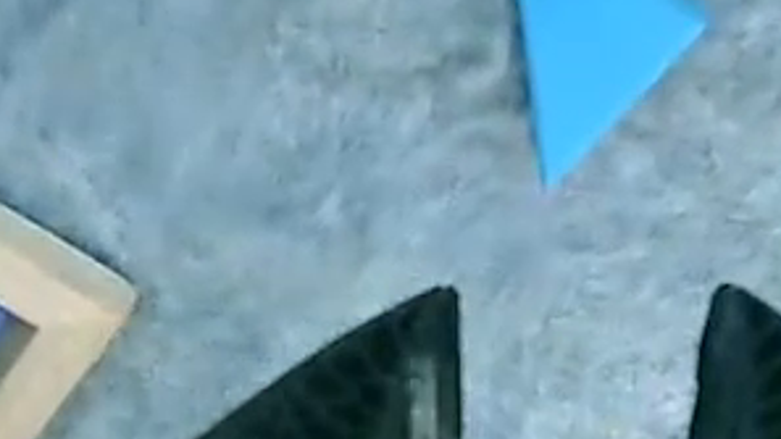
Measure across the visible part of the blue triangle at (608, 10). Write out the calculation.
Real span ≈ 2.3 cm
Edges: (523, 22), (692, 0)
Apparent span = √((692 - 523)² + (22 - 0)²) = 170 px
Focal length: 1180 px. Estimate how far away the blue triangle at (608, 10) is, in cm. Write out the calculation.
Distance = focal length × real span / apparent span = 1180 × 2.3 / 170 = 16.0 cm
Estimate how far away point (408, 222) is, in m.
0.18
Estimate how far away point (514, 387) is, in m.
0.19
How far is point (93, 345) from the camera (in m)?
0.18
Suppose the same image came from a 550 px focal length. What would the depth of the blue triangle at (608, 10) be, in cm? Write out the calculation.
Distance = focal length × real span / apparent span = 550 × 2.3 / 170 = 7.4 cm
